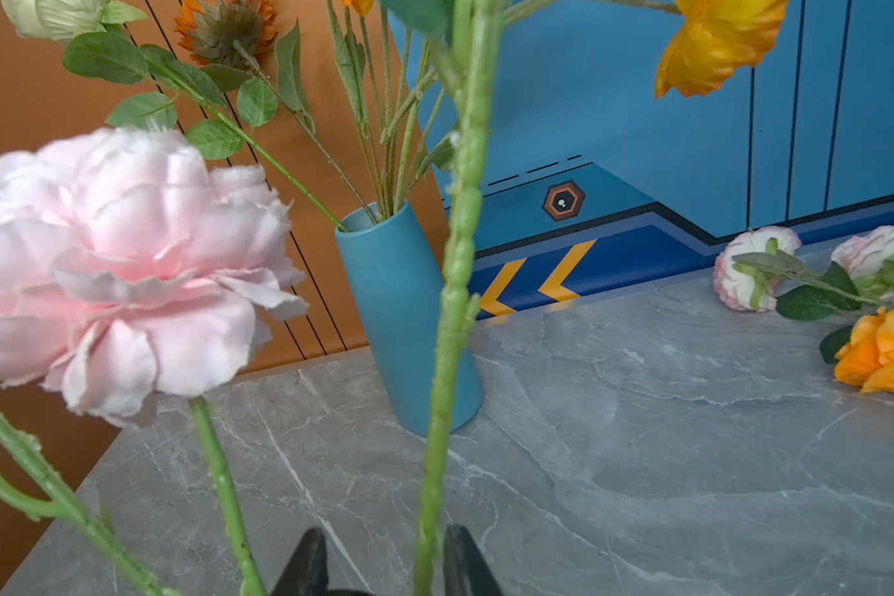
Would swinging the camera left bring the stem at (253, 588) closer to the middle of the image? Return JSON.
=> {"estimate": "yes"}
If you stood beside the camera facing the same way as the lens, which side is the stem at (253, 588) on, left or right? Return JSON.
=> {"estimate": "left"}
